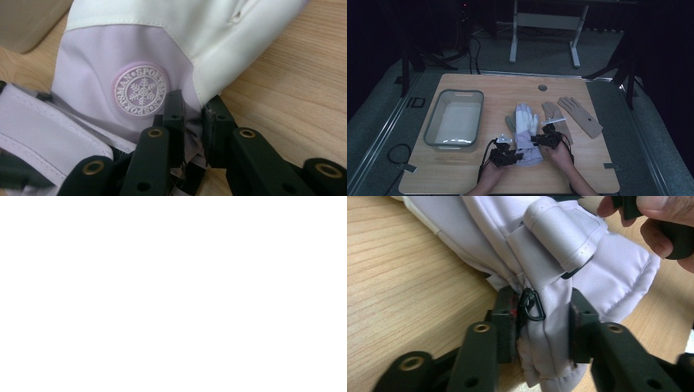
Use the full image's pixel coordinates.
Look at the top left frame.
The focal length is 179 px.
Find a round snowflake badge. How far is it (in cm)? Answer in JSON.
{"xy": [141, 89], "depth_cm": 8.8}
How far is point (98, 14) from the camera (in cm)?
8.2
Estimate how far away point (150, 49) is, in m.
0.085
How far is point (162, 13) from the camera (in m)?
0.082
